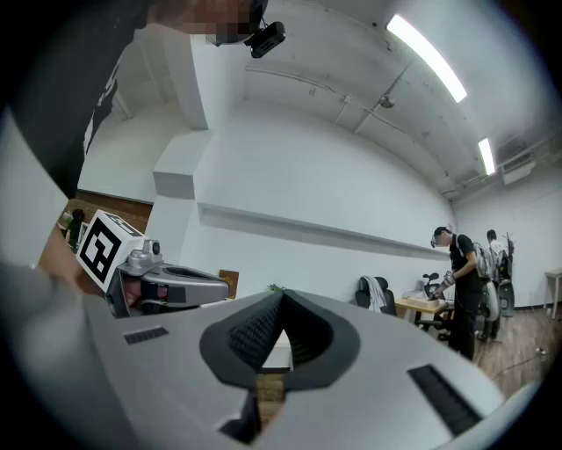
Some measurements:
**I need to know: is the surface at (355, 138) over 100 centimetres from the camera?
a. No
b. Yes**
b

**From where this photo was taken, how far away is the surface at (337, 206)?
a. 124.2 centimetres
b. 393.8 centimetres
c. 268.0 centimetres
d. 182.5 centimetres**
a

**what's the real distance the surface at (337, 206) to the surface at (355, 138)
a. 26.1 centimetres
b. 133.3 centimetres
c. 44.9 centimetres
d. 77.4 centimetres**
b

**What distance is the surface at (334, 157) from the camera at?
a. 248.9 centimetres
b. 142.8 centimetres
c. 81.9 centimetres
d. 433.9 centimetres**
b

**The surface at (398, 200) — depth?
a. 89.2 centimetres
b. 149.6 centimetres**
b

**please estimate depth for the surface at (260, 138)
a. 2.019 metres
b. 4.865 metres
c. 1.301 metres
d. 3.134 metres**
c

